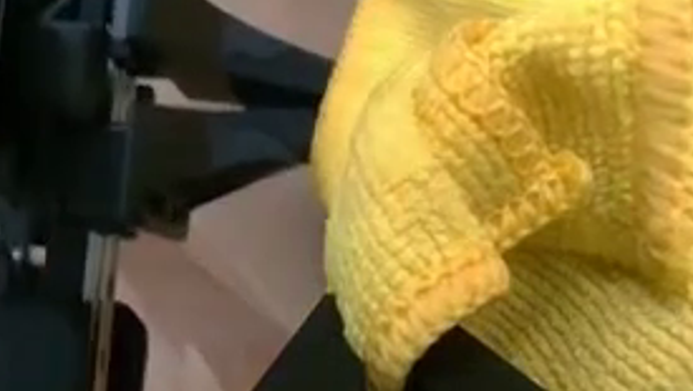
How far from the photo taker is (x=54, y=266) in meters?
0.184

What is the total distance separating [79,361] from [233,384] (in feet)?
0.438

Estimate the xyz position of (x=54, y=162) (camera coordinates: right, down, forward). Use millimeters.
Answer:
(-68, -8, 186)

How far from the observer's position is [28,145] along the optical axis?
185 mm

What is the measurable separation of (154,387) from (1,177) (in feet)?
0.698

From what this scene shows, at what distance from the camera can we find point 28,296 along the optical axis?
0.184 metres

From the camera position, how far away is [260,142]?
0.708 feet

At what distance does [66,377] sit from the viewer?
18.1cm

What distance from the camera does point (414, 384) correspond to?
83 mm

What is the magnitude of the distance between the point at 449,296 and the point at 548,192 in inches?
1.02

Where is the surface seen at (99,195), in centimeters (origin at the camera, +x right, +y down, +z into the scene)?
(-5.7, 0.0, 18.4)

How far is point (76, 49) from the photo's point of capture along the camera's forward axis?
0.603 feet

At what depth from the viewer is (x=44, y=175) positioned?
18.5cm

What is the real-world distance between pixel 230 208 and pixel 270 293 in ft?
0.160

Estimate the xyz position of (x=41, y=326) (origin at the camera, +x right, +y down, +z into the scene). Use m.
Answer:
(-0.070, 0.030, 0.183)

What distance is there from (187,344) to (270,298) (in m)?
0.074

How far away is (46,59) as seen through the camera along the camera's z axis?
18.1 centimetres
